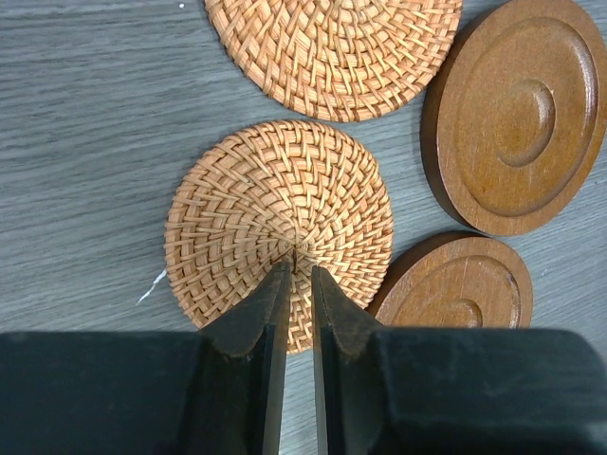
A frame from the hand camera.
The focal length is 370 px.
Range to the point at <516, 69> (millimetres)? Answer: 164 millimetres.
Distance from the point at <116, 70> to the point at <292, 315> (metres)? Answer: 0.110 metres.
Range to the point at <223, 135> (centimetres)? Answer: 13.5 centimetres.
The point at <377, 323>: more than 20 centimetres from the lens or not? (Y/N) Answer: N.
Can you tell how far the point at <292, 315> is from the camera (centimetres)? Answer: 15.6 centimetres.
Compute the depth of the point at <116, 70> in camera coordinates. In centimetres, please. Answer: 11.8 centimetres.
